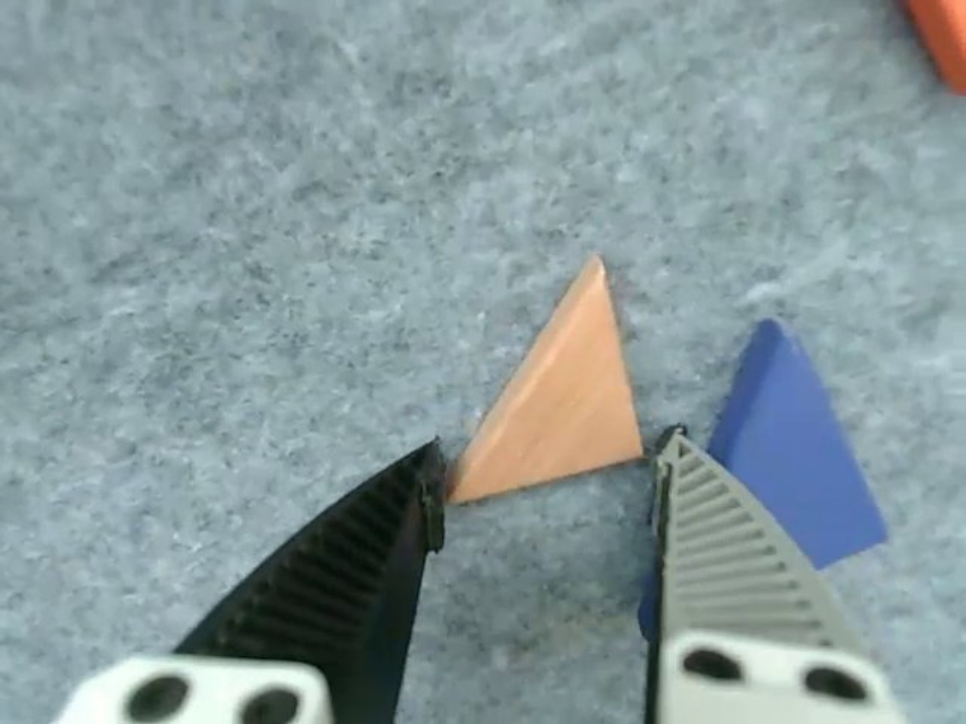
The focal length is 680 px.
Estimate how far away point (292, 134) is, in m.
0.098
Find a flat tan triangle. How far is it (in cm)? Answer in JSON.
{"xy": [556, 397], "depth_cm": 10.6}
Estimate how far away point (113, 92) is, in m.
0.096
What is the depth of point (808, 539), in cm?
10.8
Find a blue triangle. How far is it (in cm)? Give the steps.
Location: (793, 445)
Endpoints: (740, 361), (830, 563)
Apparent span = √((830 − 740)² + (563 − 361)²) = 221 px
Real span ≈ 3.5 cm
Distance from the camera = focal length × real span / apparent span = 680 × 3.5 / 221 = 10.8 cm
